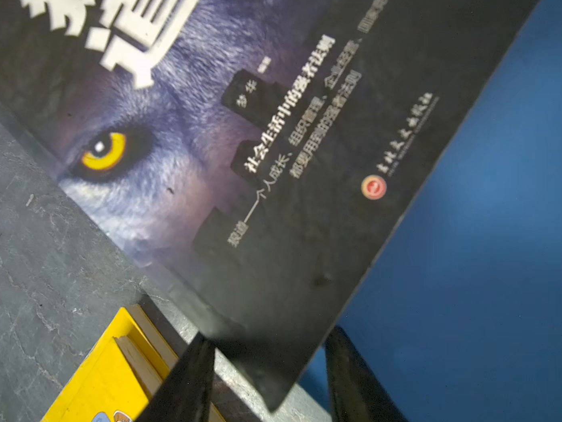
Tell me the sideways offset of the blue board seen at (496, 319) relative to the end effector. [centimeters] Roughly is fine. Right 7 centimeters.
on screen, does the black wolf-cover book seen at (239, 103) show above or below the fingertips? In the image, the black wolf-cover book seen at (239, 103) is above the fingertips.
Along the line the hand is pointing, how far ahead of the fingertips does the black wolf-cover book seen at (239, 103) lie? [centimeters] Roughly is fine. 3 centimeters.
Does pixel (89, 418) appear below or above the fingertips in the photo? In the photo, pixel (89, 418) is below the fingertips.
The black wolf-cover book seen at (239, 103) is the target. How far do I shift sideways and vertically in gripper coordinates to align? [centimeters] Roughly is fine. Left 1 centimeter and up 7 centimeters.
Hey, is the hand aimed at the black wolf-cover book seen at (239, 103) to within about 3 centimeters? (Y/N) N.
